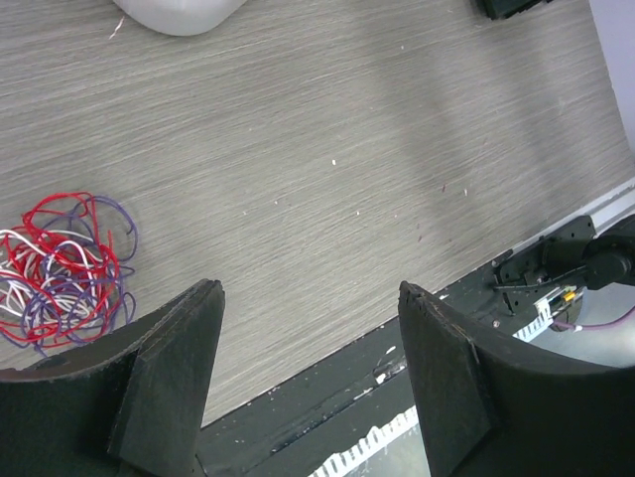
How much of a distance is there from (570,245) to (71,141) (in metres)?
0.573

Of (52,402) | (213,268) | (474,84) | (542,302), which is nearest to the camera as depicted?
(52,402)

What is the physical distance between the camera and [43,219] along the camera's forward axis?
0.326m

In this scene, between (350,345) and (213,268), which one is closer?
(213,268)

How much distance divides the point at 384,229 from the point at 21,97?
364 millimetres

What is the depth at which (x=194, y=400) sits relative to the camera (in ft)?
0.373

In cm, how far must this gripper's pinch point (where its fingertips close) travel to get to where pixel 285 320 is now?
26.3

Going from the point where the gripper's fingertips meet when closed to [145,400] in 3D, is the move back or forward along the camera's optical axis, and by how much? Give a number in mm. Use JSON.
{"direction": "back", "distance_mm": 69}

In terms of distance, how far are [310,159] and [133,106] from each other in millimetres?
176

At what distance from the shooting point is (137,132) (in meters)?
0.354

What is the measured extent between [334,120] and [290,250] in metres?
0.152

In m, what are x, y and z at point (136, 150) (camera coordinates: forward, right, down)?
(0.353, -0.166, -0.082)

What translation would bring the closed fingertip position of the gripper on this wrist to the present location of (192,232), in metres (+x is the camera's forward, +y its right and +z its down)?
(0.221, -0.116, -0.026)

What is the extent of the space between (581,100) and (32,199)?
71.6cm

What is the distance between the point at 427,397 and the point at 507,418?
0.160ft

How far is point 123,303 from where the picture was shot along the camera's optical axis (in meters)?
0.335

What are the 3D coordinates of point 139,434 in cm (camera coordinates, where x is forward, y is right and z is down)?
(7.8, -3.6, 3.9)

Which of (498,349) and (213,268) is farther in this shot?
(213,268)

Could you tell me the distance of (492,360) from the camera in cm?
7.3

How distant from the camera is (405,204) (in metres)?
0.462

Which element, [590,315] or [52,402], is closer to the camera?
[52,402]

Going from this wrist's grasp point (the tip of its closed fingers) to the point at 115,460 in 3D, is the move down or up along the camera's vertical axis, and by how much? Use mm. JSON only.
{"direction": "down", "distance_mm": 23}

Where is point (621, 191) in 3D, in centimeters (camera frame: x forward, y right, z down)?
(61.7, 48.6, -7.9)

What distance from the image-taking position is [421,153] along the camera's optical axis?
0.472m

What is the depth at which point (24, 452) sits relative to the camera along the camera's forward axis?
0.172 feet

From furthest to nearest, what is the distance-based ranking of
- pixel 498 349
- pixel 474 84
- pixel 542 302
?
pixel 542 302, pixel 474 84, pixel 498 349

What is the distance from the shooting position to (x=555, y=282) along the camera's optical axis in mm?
517
